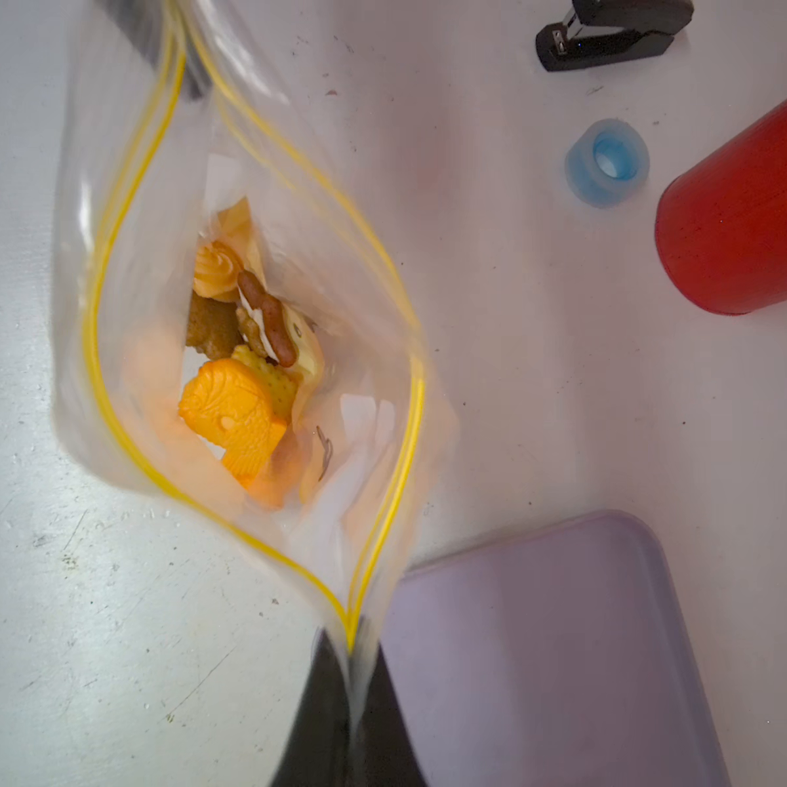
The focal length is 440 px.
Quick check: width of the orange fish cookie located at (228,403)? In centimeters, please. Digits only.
4

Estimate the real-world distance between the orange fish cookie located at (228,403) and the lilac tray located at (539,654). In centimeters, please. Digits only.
23

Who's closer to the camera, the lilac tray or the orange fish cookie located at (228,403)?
orange fish cookie

